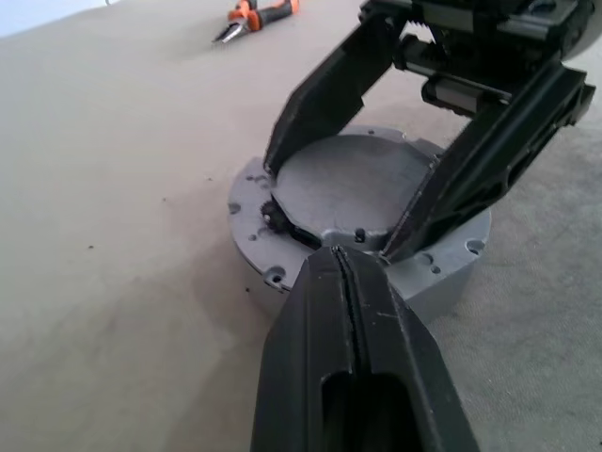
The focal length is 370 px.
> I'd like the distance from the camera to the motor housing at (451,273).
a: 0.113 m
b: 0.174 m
a
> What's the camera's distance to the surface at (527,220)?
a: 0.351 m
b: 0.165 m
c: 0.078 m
b
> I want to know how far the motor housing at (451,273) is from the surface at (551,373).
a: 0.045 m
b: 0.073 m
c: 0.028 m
a
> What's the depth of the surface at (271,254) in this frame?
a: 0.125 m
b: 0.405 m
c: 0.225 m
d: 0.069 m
a
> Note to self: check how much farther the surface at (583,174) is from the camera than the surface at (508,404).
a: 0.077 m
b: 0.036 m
a
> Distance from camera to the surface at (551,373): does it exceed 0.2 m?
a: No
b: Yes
a
